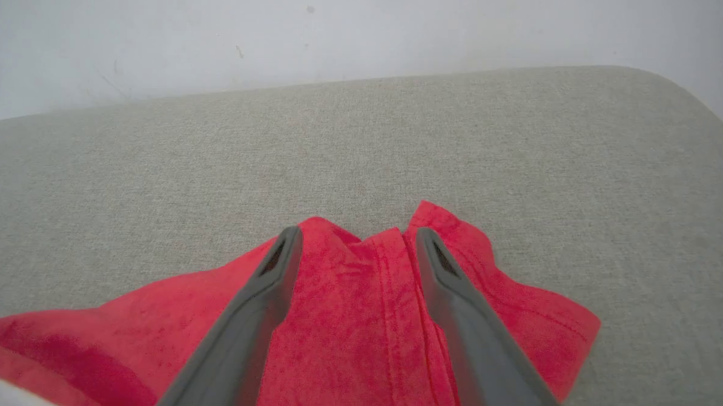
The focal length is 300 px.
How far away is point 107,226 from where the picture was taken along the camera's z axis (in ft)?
0.76

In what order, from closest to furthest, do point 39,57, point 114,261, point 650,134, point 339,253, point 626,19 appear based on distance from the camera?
1. point 339,253
2. point 114,261
3. point 650,134
4. point 626,19
5. point 39,57

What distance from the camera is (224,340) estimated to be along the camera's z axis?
6.4 centimetres

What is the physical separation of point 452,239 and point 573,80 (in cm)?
27.3

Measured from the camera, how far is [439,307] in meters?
0.08

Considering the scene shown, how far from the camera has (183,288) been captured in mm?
173

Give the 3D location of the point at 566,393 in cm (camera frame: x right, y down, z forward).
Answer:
(9.6, 9.0, 13.0)

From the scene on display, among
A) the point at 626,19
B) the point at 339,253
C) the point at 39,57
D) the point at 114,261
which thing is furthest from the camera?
the point at 39,57

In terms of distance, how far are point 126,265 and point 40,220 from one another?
0.402 feet

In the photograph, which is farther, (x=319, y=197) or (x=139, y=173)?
(x=139, y=173)

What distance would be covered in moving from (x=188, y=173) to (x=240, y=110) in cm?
11.2

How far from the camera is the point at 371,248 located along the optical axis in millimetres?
183

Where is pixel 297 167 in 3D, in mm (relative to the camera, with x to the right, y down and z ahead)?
(-55, -30, 255)

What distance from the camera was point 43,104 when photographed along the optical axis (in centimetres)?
56.8

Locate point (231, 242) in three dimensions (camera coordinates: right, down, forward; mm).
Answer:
(-93, 28, 209)

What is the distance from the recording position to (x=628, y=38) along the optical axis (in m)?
0.41

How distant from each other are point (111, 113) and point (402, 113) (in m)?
0.38

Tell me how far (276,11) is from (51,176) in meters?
0.34

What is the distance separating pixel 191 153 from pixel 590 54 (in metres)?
0.55

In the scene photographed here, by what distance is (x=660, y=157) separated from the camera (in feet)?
0.76

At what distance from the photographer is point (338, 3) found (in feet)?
1.35

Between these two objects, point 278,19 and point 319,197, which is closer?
point 319,197

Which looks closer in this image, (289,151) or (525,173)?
(525,173)
